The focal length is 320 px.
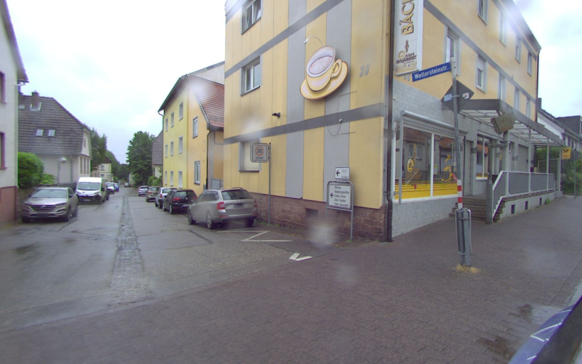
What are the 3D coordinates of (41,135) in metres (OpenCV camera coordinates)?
(-25.13, -4.45, 31.57)

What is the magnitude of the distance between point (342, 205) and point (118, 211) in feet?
62.3

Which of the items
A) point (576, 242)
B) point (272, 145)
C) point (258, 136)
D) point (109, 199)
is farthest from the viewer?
point (109, 199)

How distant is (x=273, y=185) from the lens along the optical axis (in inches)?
477

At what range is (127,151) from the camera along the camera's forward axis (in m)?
78.3

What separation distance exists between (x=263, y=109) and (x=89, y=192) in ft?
76.1

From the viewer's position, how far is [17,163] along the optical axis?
51.6 ft

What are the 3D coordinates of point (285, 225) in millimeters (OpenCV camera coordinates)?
(-179, 1495, 11519)

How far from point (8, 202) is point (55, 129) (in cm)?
2167

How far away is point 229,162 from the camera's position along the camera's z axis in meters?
15.8

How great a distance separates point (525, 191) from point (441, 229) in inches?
252

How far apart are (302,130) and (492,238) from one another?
5974 millimetres

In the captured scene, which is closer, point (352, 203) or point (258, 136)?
point (352, 203)

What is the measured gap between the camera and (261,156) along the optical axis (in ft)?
39.2

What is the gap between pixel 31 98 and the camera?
1293 inches

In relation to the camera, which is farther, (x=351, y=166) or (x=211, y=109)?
(x=211, y=109)

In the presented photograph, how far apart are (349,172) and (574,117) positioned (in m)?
57.1

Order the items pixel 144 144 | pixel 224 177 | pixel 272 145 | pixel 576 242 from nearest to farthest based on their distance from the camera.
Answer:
pixel 576 242 < pixel 272 145 < pixel 224 177 < pixel 144 144

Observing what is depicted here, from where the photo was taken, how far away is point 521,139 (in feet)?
60.1

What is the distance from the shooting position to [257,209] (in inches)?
463

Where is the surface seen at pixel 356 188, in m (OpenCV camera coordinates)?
(1.72, 0.15, 8.46)

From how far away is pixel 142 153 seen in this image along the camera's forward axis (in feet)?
254

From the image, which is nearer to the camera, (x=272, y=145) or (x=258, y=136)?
(x=272, y=145)
